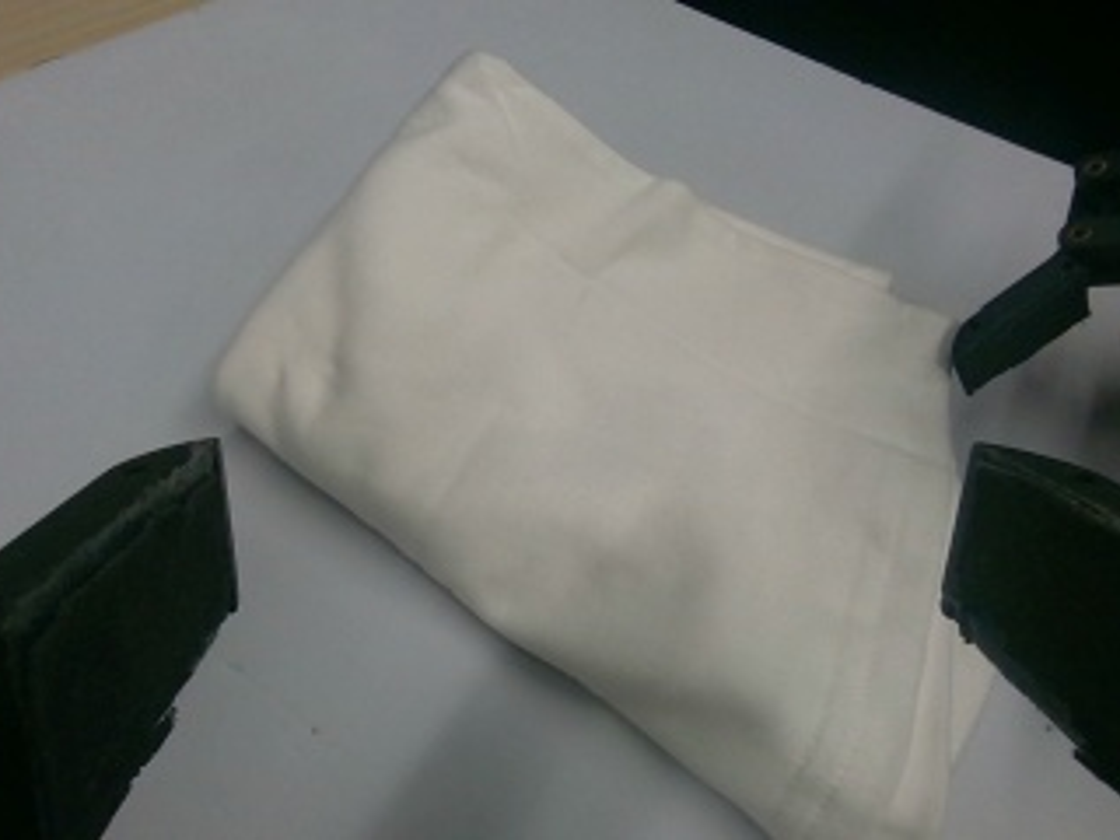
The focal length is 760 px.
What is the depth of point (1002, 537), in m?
0.079
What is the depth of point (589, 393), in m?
0.190
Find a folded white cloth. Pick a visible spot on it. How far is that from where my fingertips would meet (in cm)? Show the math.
Where the fingertips would meet: pixel (590, 463), depth ≈ 11.2 cm
Folded white cloth: pixel (603, 474), depth ≈ 17.4 cm
Ahead = object depth - fingertip depth = 17.4 - 11.2 = 6.2 cm
Right of the fingertips ≈ 0.9 cm
Down from the fingertips ≈ 0.6 cm
Total distance = sqrt(ahead^2 + right^2 + down^2) = sqrt(6.2^2 + 0.9^2 + 0.6^2) = 6.3 cm
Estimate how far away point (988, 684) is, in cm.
17.8
